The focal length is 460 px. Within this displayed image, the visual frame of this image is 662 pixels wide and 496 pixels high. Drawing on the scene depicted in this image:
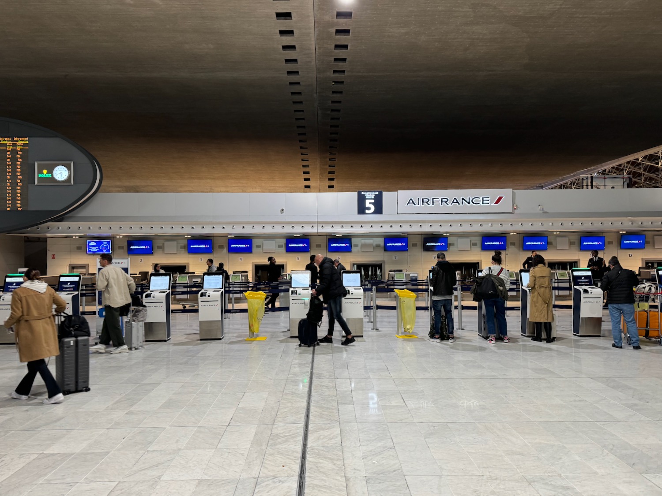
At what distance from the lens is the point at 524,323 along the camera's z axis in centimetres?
948

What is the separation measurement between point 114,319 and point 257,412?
4551mm

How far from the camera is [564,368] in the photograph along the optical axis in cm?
638

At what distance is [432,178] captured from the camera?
22.2 meters

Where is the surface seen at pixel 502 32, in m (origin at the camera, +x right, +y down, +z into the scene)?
(3.29, -4.13, 8.83)

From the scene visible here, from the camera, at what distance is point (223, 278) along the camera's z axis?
9.52 metres

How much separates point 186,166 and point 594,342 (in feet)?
55.2

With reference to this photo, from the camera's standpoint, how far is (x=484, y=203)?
1374 cm

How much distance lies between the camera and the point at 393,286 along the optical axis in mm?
14445

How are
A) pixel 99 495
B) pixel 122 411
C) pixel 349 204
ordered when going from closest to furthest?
pixel 99 495 → pixel 122 411 → pixel 349 204

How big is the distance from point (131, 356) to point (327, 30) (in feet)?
22.3

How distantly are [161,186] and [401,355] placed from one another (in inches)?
795

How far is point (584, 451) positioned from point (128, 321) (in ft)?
24.3

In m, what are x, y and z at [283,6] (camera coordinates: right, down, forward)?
(-0.81, -4.11, 7.83)

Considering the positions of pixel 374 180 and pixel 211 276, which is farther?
pixel 374 180

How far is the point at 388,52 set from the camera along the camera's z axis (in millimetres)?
9625

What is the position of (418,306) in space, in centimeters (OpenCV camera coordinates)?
(278, 186, 1462)

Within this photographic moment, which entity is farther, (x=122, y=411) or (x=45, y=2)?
(x=45, y=2)

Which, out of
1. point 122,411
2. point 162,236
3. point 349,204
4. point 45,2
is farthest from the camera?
point 162,236

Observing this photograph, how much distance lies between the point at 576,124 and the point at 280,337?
1201cm

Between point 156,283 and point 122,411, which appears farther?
point 156,283

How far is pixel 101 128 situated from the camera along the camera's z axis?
591 inches

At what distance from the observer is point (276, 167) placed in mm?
19766
